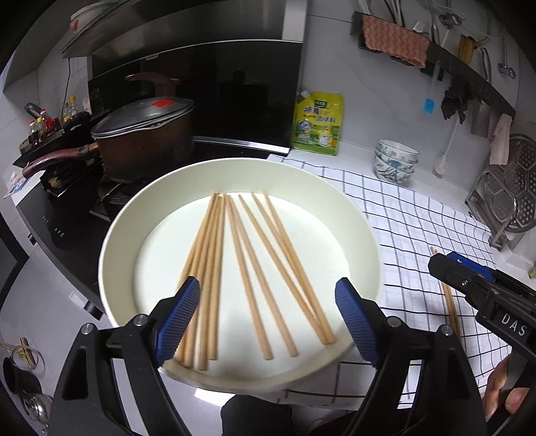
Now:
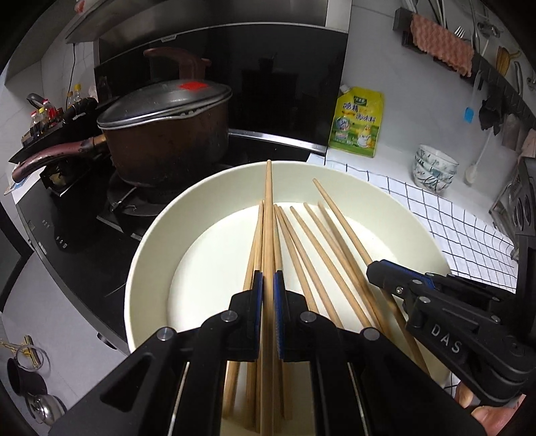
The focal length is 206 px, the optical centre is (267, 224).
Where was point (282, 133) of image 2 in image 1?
[249, 138]
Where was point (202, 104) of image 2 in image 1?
[168, 117]
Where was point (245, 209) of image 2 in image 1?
[202, 198]
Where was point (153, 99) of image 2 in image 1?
[133, 115]
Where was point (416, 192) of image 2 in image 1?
[374, 183]
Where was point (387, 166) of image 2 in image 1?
[349, 162]
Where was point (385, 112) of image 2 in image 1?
[345, 112]
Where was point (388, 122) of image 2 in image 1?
[349, 121]
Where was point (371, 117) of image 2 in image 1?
[331, 118]
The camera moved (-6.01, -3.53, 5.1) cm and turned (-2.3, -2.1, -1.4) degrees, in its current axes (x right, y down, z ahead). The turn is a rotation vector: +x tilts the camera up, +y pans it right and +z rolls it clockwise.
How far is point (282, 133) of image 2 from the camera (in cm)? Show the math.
In image 1: (249, 138)
Lens distortion: too large to triangulate
Estimated depth ≈ 46.0 cm
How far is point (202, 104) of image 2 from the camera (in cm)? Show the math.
In image 1: (168, 117)
Lens distortion: too large to triangulate
Estimated depth ≈ 18.0 cm
